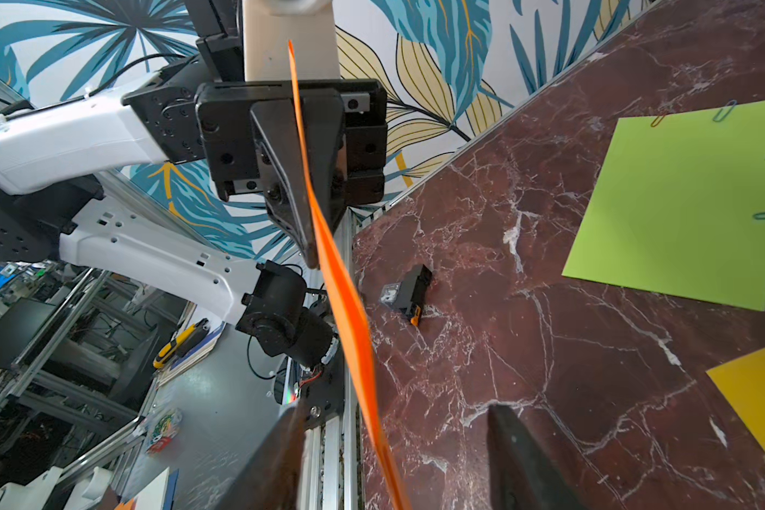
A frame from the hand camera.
Query: my fingertips and the lime green document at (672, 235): how far apart? Measure in mm.
Result: Approx. 349 millimetres
